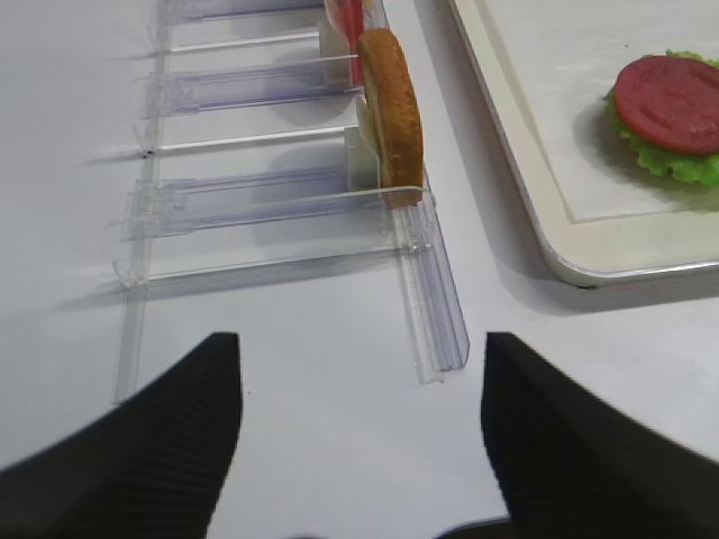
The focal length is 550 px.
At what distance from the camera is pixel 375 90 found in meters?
0.280

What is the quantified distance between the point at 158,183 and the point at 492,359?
0.307 m

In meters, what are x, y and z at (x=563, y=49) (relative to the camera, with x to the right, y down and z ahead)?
(0.156, -0.149, 0.427)

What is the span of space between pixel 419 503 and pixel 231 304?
144mm

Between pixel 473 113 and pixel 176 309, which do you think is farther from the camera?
pixel 473 113

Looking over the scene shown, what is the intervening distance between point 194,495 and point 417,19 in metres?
0.439

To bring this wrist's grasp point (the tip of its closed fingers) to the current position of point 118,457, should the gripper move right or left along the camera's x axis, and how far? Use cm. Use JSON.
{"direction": "left", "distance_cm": 3.2}

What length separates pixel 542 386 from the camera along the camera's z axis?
91mm

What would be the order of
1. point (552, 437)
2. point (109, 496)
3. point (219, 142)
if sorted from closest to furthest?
point (109, 496) < point (552, 437) < point (219, 142)

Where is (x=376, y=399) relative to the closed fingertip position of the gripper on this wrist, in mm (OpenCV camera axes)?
(7, 51, 161)

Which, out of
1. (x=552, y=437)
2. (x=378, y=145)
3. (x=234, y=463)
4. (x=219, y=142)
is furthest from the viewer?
(x=219, y=142)

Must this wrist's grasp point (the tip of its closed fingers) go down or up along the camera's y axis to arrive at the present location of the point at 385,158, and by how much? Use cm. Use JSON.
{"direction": "up", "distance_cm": 7.3}

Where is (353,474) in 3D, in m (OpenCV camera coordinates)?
(-0.004, 0.109, 0.262)

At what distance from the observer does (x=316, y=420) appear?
10.88 inches

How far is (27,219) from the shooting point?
0.352 metres

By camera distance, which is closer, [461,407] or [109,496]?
[109,496]

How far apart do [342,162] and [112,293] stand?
0.164 m

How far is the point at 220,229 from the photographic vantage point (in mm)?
344

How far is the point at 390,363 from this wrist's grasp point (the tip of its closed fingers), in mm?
175

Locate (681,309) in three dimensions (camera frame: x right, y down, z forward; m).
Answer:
(0.177, 0.036, 0.306)

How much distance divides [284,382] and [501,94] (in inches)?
10.12

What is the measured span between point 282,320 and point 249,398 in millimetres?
45

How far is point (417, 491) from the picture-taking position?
257 millimetres

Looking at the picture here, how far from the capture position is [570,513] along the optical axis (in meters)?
0.077

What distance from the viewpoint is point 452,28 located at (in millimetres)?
451

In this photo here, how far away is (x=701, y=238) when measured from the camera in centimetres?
32.9

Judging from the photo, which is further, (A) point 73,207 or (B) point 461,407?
(A) point 73,207
